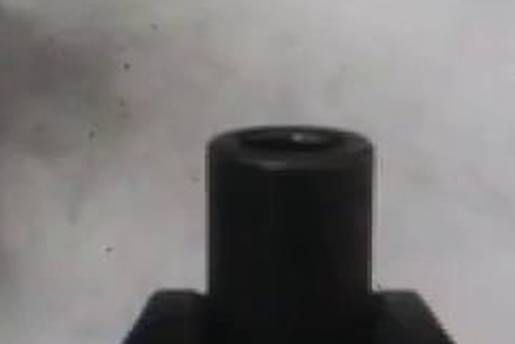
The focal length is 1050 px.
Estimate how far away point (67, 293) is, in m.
0.35
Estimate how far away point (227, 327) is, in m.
0.11
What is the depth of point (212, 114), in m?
0.38
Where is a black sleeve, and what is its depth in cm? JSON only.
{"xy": [287, 285], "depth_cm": 10.5}
